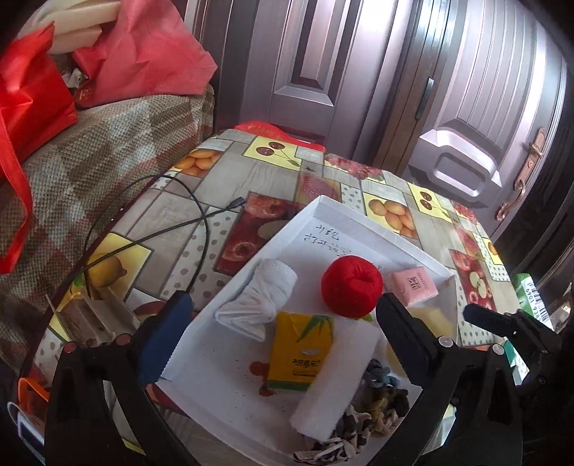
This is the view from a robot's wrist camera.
- camera to the spot at <329, 347> distance pls
A rough figure will do.
- 170 mm
- The spot at <335, 286> is how far from the spot at <329, 347>? A rough figure will do.
- 60 mm
- What's the camera depth reading for the spot at <273, 284>? A rough figure will do.
- 205 mm
